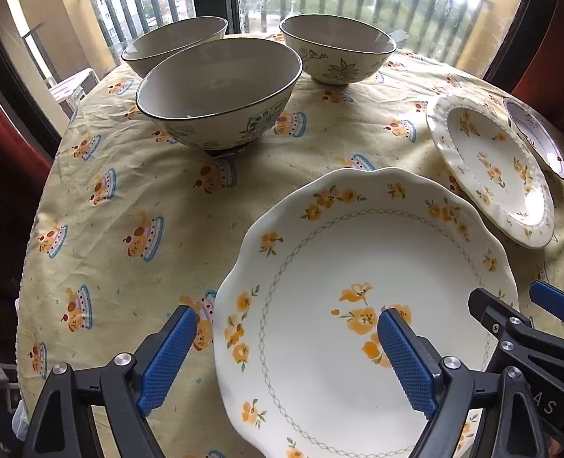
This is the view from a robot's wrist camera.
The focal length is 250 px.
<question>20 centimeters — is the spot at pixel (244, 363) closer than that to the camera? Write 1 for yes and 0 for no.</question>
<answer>1</answer>
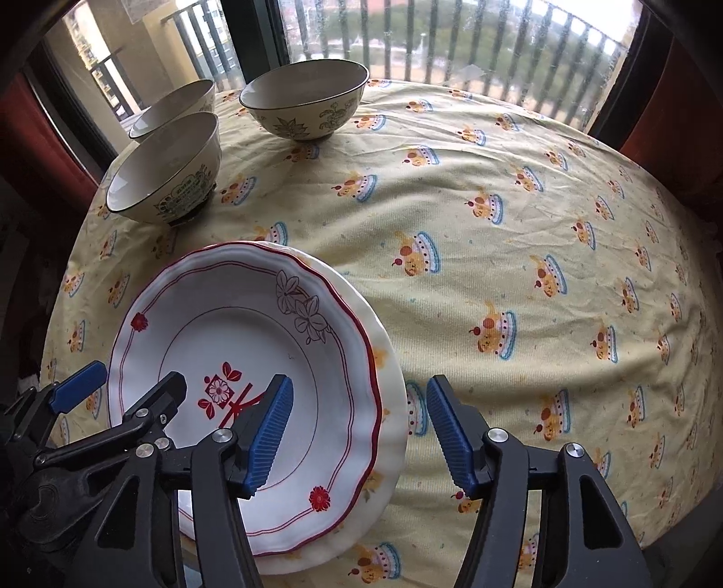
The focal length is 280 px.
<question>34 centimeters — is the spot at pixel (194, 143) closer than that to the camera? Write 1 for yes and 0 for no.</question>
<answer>1</answer>
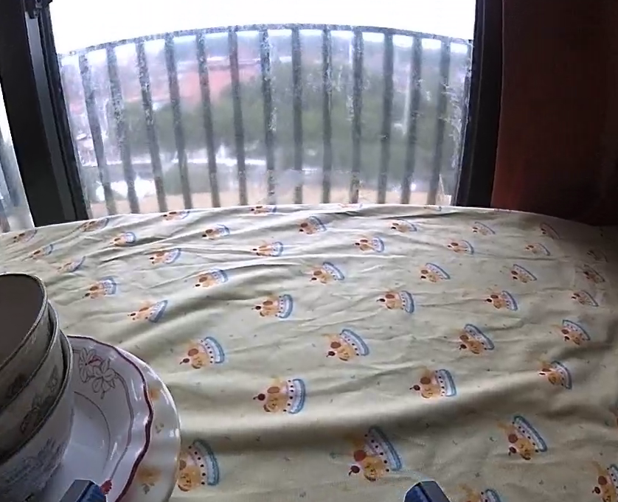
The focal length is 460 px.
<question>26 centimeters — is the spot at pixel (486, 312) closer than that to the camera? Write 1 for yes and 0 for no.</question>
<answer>0</answer>
